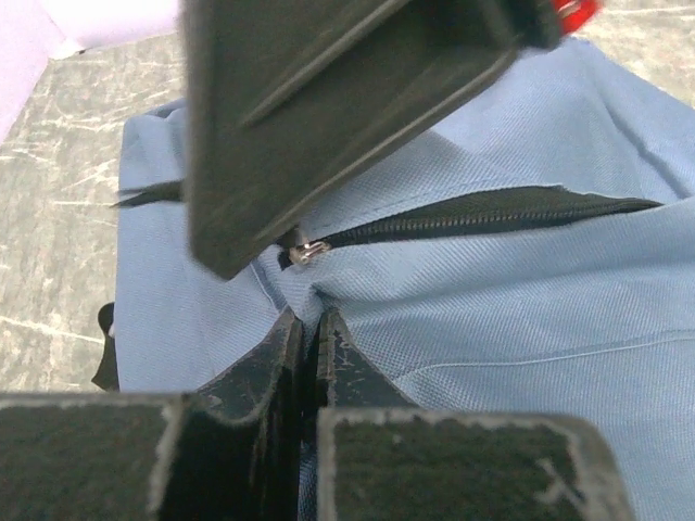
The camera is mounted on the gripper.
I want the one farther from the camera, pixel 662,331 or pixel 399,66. pixel 662,331
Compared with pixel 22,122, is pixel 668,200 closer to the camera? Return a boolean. true
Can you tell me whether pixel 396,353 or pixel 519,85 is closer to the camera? pixel 396,353
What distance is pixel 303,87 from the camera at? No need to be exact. 9 cm
